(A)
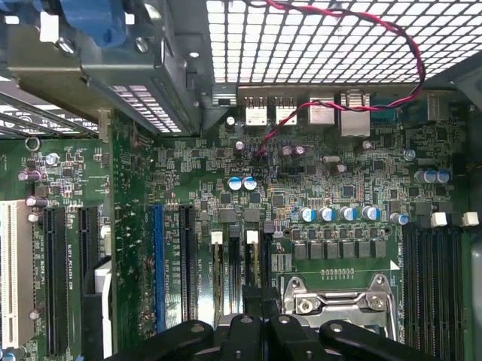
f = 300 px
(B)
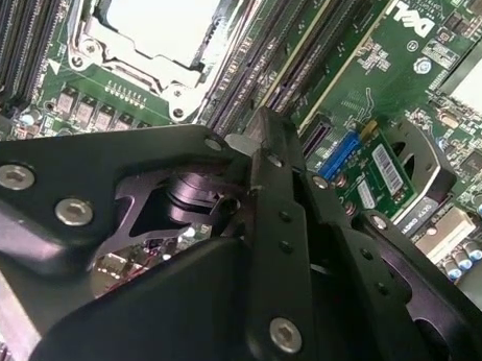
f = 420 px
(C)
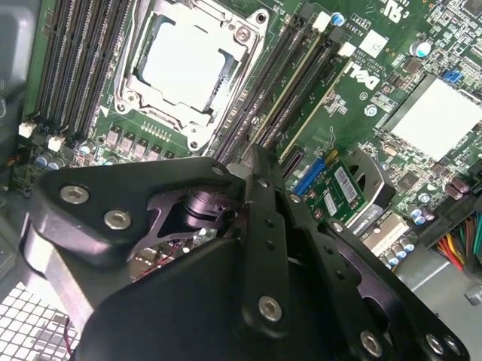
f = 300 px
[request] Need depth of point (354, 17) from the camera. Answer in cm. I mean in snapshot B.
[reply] 18.0 centimetres
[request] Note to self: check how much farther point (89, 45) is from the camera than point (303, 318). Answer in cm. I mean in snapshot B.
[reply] 12.3 centimetres
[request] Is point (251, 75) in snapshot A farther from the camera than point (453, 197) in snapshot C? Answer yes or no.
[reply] no
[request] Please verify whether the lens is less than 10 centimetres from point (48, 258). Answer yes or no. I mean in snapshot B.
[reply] yes
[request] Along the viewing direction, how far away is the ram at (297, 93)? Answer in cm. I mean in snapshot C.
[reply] 19.4 centimetres
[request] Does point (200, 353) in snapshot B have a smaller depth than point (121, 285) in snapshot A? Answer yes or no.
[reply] yes
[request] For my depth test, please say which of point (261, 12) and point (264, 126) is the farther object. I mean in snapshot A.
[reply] point (264, 126)
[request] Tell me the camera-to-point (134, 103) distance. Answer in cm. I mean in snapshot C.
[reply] 20.1 centimetres
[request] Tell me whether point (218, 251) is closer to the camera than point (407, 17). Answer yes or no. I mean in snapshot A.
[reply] no
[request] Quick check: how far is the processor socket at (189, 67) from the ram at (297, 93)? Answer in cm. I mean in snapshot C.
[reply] 7.1 centimetres
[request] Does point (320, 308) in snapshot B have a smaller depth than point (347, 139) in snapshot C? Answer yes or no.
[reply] yes
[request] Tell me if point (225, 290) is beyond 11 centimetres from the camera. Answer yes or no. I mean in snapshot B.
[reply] no
